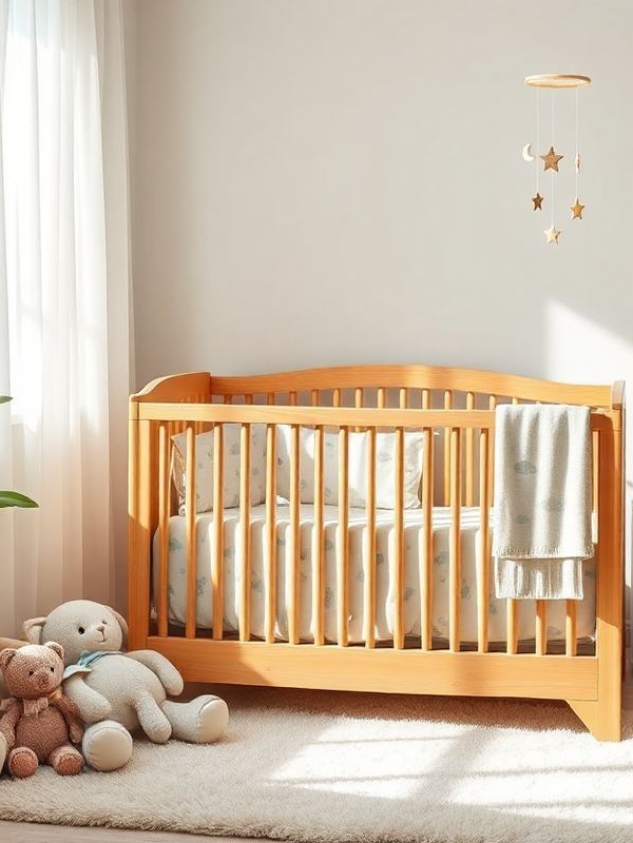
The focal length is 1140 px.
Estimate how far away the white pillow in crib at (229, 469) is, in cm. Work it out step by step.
Edges: (171, 467), (266, 467)
Actual size ≈ 27.0 cm
Size in pixels = 266 - 171 = 95 px
Depth = focal length · actual size / size in pixels = 1140 · 27.0 / 95 = 324.0 cm
